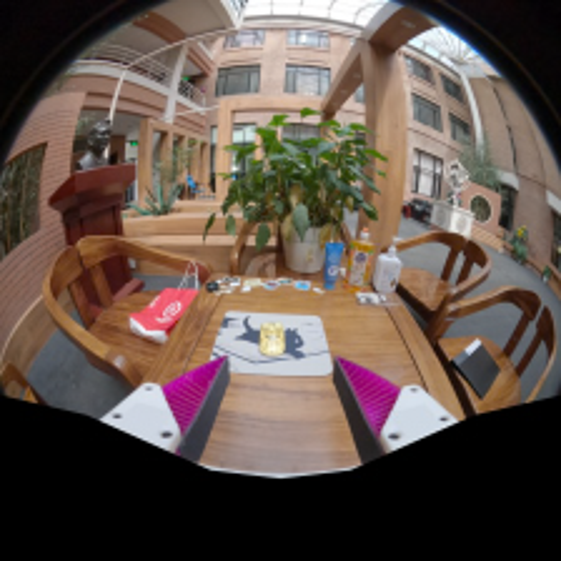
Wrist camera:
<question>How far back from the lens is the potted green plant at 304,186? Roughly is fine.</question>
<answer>109 cm</answer>
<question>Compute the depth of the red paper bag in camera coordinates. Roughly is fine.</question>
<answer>75 cm</answer>
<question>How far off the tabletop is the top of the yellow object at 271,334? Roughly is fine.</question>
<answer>2 cm</answer>
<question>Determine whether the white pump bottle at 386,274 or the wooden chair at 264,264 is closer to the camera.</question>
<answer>The white pump bottle</answer>
